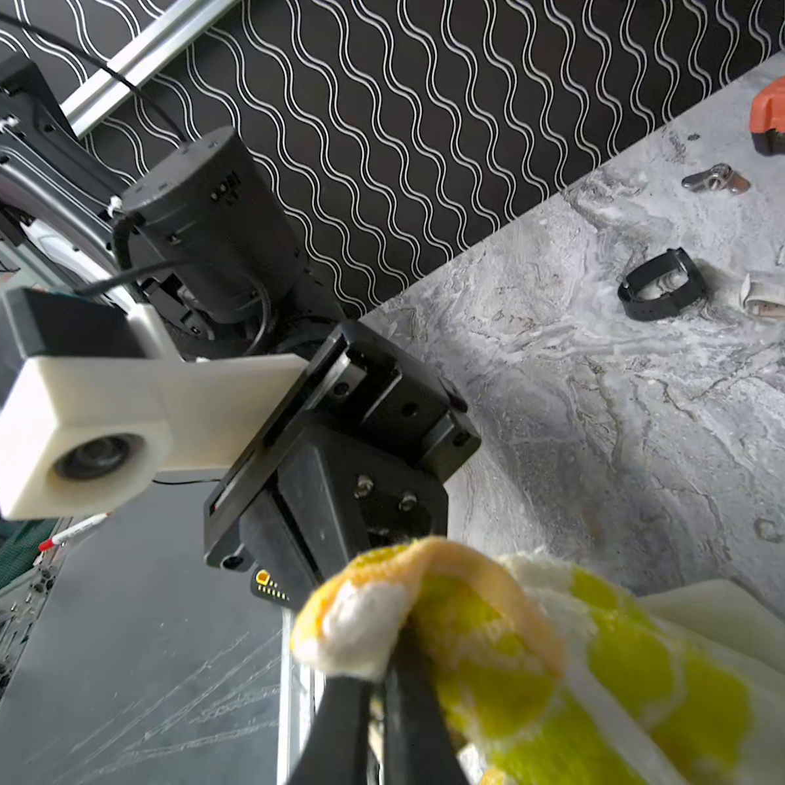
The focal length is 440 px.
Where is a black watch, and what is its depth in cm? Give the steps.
Position in the image: (653, 309)
Endpoints: (645, 262), (675, 315)
Apparent size = sqrt((675 - 645)**2 + (315 - 262)**2) = 61 px
Real size ~ 5.5 cm
Depth = focal length * real size / apparent size = 440 * 5.5 / 61 = 39.7 cm
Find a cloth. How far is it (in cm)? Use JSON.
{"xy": [526, 666], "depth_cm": 7.7}
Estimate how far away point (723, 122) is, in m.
0.515
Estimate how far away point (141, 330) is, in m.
0.118
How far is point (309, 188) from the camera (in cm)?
63.2
